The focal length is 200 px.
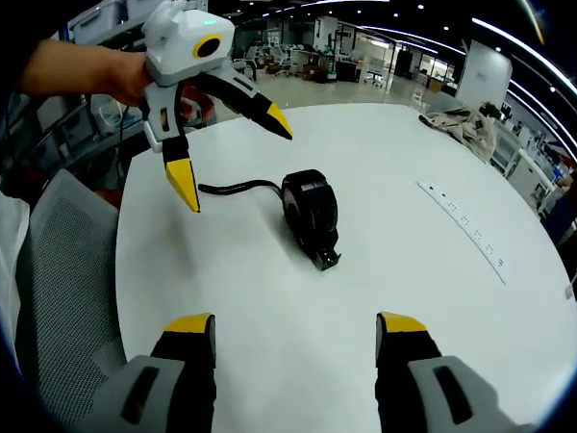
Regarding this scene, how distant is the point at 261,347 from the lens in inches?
7.07

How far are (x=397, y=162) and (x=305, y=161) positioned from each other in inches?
8.71

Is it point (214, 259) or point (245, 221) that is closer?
point (214, 259)

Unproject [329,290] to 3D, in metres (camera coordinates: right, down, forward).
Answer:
(0.048, 0.086, 0.225)

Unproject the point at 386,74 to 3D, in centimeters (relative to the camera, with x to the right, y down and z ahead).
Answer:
(268.0, -402.4, 420.8)

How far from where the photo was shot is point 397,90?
392.8 centimetres

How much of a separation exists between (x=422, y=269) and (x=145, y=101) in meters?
0.391

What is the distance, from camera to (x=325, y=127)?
0.506 m

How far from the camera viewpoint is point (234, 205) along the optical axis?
0.310m

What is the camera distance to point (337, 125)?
51.8 cm

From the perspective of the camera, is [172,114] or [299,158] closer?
[172,114]

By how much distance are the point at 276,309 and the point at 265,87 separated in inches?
163.83

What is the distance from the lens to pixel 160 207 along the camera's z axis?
0.307m

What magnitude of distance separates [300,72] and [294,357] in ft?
17.754

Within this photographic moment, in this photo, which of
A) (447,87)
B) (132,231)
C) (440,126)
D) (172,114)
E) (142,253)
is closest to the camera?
(172,114)

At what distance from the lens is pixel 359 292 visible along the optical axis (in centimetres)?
22.2

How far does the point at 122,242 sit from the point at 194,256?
0.501 feet

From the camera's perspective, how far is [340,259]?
25.2 centimetres

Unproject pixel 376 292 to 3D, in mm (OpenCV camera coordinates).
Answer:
(107, 93, 221)

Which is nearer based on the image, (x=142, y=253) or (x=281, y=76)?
(x=142, y=253)

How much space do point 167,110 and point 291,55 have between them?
5.373m

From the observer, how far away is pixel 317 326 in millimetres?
196

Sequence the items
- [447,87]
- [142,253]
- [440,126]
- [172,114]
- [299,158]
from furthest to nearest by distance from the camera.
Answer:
[447,87] → [440,126] → [299,158] → [142,253] → [172,114]
